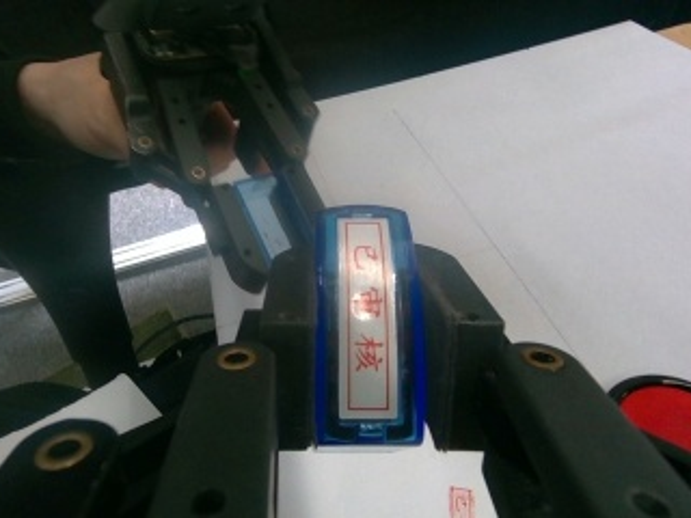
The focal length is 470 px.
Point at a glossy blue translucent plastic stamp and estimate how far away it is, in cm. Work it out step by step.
Pixel: (368, 292)
Endpoints: (369, 208), (369, 443)
Apparent size = 443 − 208 = 235 px
Real size ≈ 4.4 cm
Distance from the camera = focal length × real size ÷ apparent size = 470 × 4.4 ÷ 235 = 8.8 cm
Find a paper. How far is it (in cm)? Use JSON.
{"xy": [115, 404], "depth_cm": 30.2}
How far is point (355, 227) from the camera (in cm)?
9.3
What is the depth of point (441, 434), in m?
0.080
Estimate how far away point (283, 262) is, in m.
0.099
